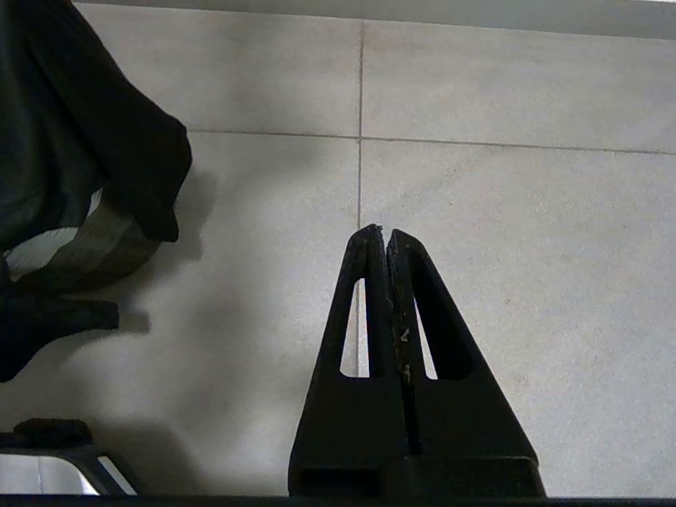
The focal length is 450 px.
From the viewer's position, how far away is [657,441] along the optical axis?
2.033 ft

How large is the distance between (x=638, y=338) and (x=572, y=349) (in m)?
0.105

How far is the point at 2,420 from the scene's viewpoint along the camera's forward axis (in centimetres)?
60.5

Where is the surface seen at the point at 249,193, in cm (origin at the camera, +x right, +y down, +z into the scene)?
(-13.8, -9.3, 70.6)

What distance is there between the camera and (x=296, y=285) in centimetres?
66.8

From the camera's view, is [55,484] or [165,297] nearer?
[55,484]

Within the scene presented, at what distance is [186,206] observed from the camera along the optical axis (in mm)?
696

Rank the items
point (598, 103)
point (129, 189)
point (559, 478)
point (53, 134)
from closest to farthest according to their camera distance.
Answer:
point (53, 134) → point (129, 189) → point (559, 478) → point (598, 103)

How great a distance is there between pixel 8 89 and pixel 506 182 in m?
0.644

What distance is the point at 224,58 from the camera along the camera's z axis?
77.1 cm

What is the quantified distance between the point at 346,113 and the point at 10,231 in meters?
0.534

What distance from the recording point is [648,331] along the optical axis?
0.662 m

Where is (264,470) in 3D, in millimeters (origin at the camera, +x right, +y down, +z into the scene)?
(-98, 288, 598)

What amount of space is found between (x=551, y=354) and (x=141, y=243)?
595 millimetres

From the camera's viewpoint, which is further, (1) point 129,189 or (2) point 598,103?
(2) point 598,103

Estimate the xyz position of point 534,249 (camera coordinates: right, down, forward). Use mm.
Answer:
(303, -5, 692)

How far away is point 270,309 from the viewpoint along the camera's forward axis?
2.155 ft

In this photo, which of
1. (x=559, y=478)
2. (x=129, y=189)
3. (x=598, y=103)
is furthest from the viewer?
(x=598, y=103)

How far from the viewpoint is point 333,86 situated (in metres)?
0.763

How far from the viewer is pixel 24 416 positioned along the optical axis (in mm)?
607

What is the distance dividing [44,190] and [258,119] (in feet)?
1.483

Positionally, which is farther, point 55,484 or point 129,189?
point 129,189

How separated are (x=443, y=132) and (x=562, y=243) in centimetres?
25.8
